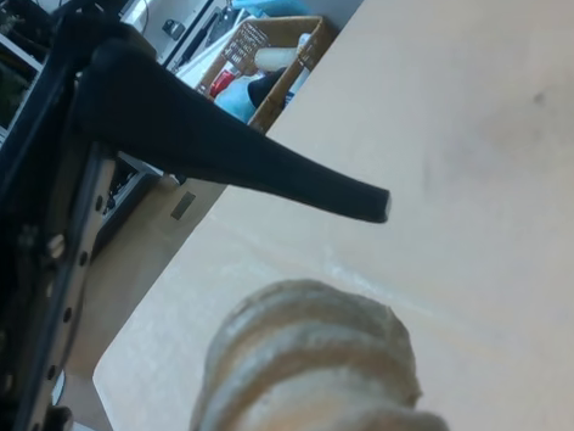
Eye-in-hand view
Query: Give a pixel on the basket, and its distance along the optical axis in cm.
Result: (252, 49), 148 cm
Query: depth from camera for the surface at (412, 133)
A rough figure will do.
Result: Around 60 cm.
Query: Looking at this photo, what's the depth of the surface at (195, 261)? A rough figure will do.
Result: Around 73 cm.
